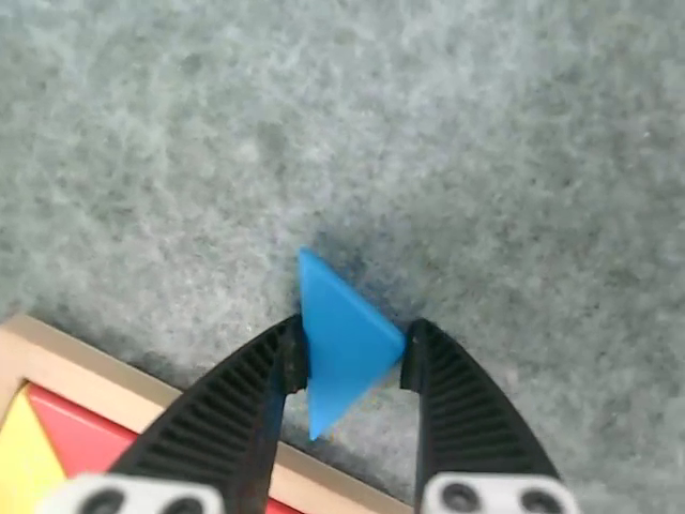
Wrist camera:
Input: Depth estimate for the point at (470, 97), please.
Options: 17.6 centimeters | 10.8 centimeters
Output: 10.8 centimeters
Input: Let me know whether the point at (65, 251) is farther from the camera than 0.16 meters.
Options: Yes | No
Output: No
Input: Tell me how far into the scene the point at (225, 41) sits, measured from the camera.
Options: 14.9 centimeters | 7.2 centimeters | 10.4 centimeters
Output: 10.4 centimeters
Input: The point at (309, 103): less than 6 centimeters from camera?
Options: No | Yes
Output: No
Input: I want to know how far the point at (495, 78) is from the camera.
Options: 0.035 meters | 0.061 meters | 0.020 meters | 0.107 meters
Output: 0.107 meters
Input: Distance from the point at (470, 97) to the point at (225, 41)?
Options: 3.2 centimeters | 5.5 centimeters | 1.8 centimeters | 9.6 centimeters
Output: 5.5 centimeters
